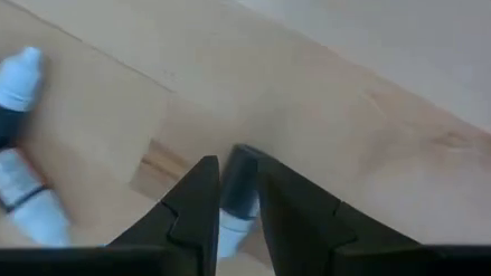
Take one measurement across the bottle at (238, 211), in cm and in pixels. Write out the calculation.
True span ≈ 4.4 cm
Opposite edges: (233, 254), (246, 146)
Span in pixels = √((246 - 233)² + (254 - 146)²) = 109 px
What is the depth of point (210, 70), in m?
0.15
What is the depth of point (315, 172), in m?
0.14
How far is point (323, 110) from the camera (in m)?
0.14
